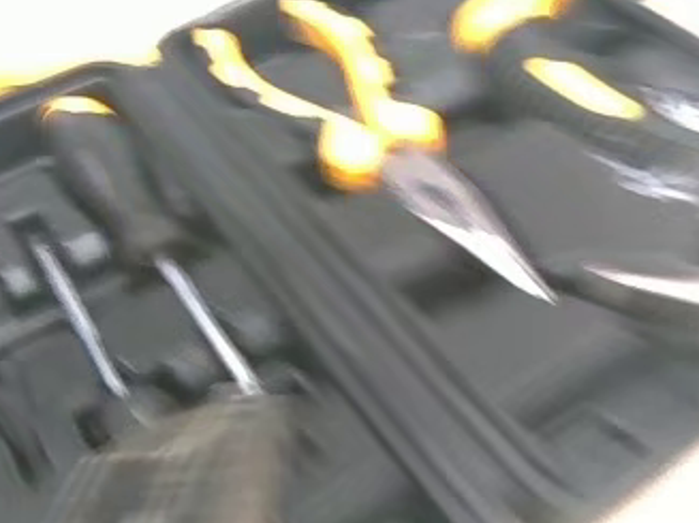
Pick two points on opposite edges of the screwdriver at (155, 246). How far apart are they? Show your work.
True size ≈ 1.8 cm
Endpoints: (125, 263), (181, 232)
Apparent size = √((181 - 125)² + (263 - 232)²) = 64 px
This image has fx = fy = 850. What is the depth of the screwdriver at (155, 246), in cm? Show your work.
Depth = focal length · true size / apparent size = 850 · 1.8 / 64 = 23.9 cm
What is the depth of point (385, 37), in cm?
29.0
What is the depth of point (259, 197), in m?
0.242
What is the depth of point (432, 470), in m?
0.184
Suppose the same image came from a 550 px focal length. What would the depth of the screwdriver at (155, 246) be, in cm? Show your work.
Depth = focal length · true size / apparent size = 550 · 1.8 / 64 = 15.5 cm
